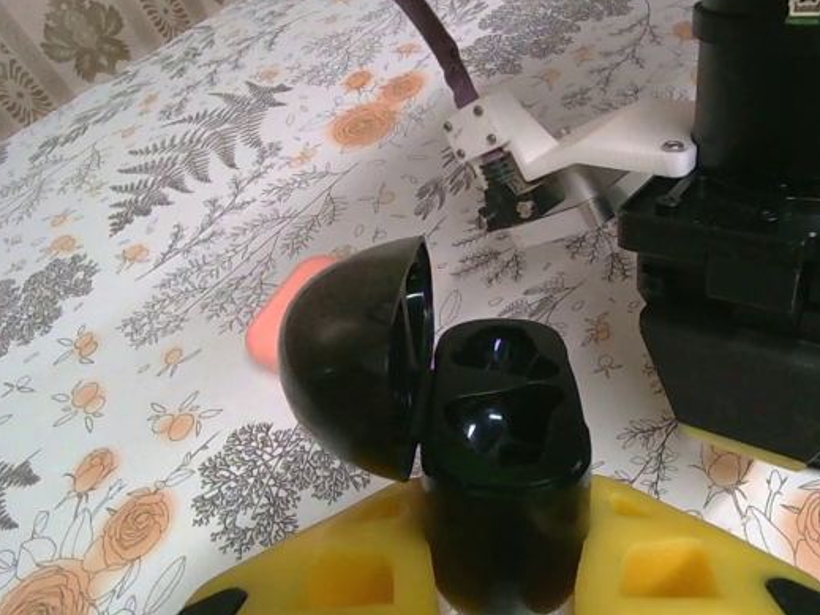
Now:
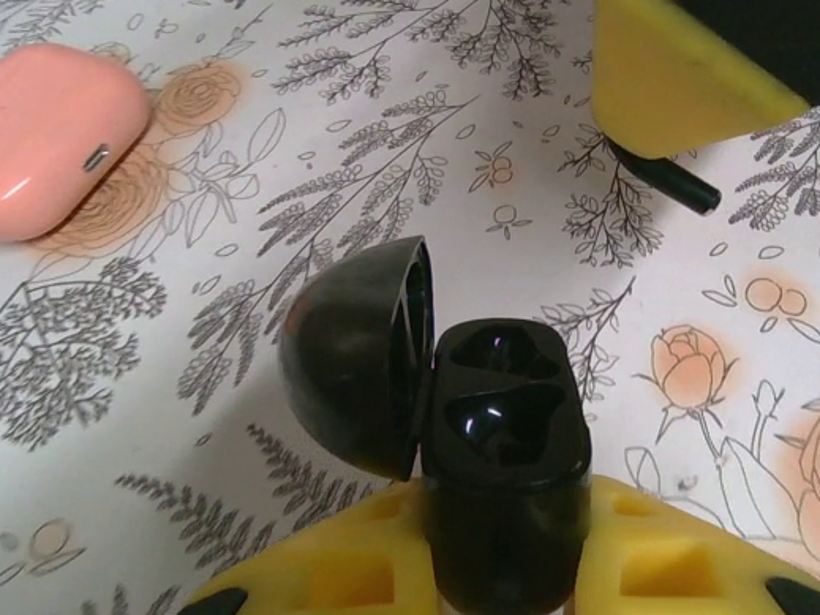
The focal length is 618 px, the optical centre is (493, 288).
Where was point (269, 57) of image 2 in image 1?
[447, 254]
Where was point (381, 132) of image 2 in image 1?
[523, 305]
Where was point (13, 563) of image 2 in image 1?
hidden
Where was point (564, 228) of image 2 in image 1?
[643, 370]
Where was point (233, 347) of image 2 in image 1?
hidden
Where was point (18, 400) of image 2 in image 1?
[317, 475]
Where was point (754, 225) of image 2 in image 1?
hidden
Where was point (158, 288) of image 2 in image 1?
hidden
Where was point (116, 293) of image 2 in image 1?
hidden
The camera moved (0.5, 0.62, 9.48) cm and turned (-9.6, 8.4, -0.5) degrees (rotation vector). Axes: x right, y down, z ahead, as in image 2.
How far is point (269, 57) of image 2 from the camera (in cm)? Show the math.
Same point in image 1: (447, 254)
Lens distortion: small
Corrected for the turn = (447, 254) rotated by (9.6, -8.4, 0.5) degrees = (353, 145)
Disparity in y = 145 - 57 = 88 px
Pixels from centre = 145 - 288 = -143 px
Depth = (focal length * move down - pixels from centre * move ahead) / disparity = (618 * 0.62 - (-143) * 9.48) / 88 = (383.16 - (-1355.64)) / 88 = 1738.8 / 88 = 19.8 cm
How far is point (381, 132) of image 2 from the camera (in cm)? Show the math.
Same point in image 1: (523, 305)
Lens distortion: small
Corrected for the turn = (523, 305) rotated by (9.6, -8.4, 0.5) degrees = (432, 200)
Disparity in y = 200 - 132 = 68 px
Pixels from centre = 200 - 288 = -88 px
Depth = (focal length * move down - pixels from centre * move ahead) / disparity = (618 * 0.62 - (-88) * 9.48) / 68 = (383.16 - (-834.24)) / 68 = 1217.4 / 68 = 17.9 cm
